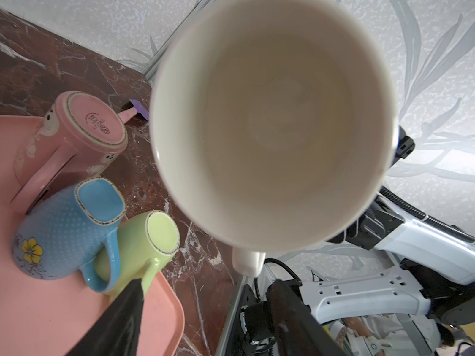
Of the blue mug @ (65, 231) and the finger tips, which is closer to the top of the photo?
The blue mug @ (65, 231) is nearer the top of the photo than the finger tips.
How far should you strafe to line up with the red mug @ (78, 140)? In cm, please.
That's 13.7 cm to the left.
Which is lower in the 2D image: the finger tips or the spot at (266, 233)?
In the 2D image, the finger tips appear lower than the spot at (266, 233).
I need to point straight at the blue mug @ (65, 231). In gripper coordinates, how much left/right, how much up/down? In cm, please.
It's 13.4 cm to the left and 4.0 cm down in the gripper's frame.
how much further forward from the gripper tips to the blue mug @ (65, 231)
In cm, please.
Approx. 8.7 cm.
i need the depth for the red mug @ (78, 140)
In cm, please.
Looks like 21.3 cm.
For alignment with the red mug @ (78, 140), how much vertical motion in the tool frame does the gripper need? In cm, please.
That's 2.5 cm up, gripper frame.
